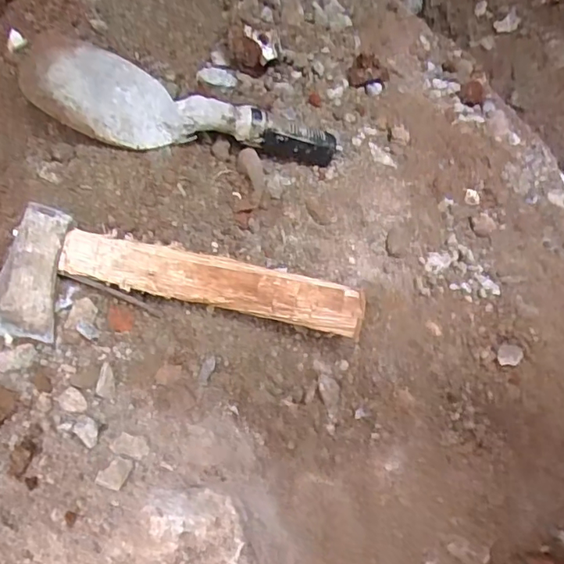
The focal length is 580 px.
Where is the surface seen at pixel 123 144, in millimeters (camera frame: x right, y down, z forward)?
(-127, -110, 467)

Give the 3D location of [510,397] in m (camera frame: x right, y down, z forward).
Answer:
(0.209, 0.105, 0.530)

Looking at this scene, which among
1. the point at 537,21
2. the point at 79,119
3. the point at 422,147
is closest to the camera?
the point at 79,119

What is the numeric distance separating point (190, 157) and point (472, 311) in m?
0.296

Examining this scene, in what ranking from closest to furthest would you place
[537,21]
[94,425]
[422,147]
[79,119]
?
[94,425] < [79,119] < [422,147] < [537,21]

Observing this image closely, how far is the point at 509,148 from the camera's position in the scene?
27.02 inches

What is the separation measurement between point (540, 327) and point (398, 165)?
208 millimetres

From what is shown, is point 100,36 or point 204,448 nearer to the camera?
point 204,448

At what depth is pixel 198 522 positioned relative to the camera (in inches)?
14.91

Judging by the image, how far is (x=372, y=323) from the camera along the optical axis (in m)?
0.499

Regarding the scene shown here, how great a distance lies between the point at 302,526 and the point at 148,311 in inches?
7.82

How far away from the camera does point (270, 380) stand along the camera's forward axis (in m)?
0.456

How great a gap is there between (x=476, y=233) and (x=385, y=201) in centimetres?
11.4

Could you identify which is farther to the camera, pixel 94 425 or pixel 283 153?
pixel 283 153

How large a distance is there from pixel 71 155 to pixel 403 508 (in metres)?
0.390

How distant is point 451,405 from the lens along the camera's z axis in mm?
512

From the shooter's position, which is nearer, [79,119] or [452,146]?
[79,119]

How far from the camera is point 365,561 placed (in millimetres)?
459

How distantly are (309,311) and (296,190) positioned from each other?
139mm

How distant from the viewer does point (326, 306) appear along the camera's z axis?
17.19 inches

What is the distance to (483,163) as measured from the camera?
65.4cm

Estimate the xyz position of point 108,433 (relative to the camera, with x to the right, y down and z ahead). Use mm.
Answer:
(-121, 105, 405)

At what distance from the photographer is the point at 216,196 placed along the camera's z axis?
1.622ft
